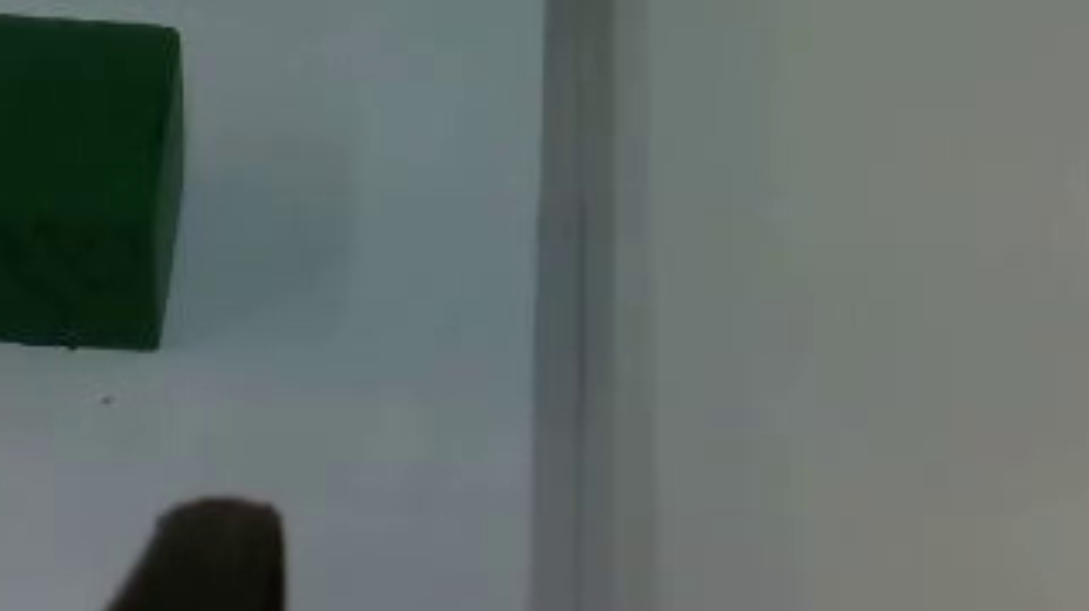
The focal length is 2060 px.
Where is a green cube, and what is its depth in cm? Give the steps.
Location: (49, 181)
Endpoints: (32, 345), (54, 17)
Size in the image = sqrt((54 - 32)^2 + (345 - 17)^2) = 329 px
Actual size: about 6.9 cm
Depth = focal length * actual size / size in the image = 2060 * 6.9 / 329 = 43.2 cm
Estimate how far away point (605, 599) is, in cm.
40.0
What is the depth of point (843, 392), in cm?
43.5
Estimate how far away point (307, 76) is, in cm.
48.5
